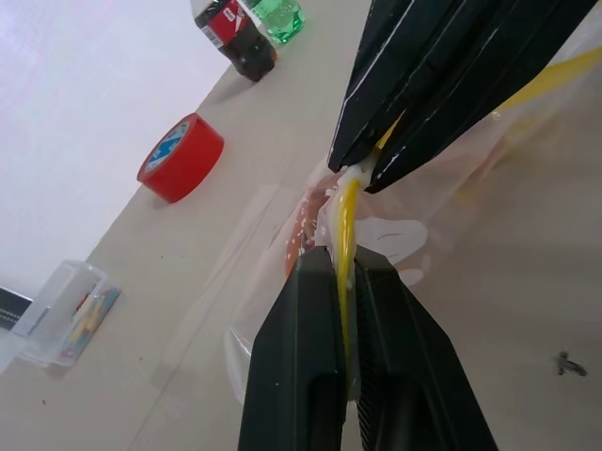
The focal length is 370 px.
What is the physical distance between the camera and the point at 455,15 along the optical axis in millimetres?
63

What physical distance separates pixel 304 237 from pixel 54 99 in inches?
25.02

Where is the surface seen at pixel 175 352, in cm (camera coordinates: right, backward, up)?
(-9.3, -27.6, -9.1)

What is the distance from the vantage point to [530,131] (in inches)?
6.79

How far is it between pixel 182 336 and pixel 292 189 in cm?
14.1

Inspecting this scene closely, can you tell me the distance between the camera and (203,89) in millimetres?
690

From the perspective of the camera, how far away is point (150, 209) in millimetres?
531

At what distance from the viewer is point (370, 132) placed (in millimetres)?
80

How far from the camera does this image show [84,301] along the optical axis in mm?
411

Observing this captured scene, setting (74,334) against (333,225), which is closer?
(333,225)

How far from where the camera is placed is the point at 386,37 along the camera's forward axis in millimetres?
70

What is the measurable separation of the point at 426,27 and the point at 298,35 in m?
0.541

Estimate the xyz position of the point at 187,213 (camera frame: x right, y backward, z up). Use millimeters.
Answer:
(-130, -428, 19)

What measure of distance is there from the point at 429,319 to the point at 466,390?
0.043ft

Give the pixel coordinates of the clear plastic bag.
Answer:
(452, 216)

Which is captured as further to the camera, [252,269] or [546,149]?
[252,269]

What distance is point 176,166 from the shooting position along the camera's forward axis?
44.6 centimetres

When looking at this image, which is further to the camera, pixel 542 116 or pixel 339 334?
pixel 542 116
